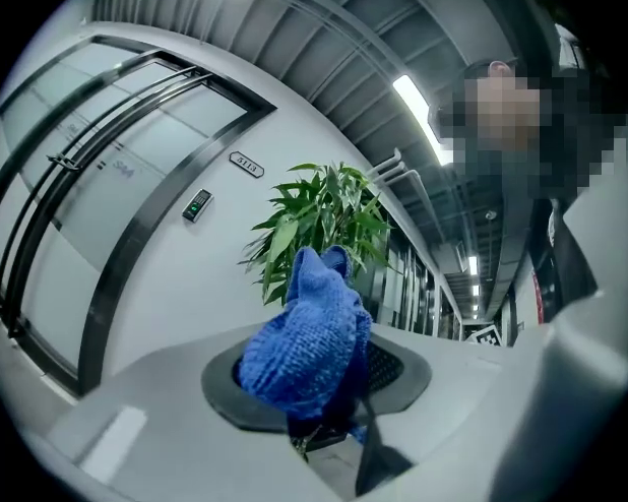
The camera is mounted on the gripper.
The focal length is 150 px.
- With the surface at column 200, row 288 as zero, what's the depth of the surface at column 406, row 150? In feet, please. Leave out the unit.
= 3.6
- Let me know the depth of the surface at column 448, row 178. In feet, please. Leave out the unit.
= 5.8
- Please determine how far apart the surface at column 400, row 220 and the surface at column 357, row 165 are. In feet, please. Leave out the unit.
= 3.9
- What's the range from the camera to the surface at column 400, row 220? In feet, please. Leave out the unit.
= 7.6
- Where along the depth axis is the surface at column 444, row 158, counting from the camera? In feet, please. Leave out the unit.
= 4.5
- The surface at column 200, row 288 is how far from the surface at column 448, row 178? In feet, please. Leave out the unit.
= 10.3
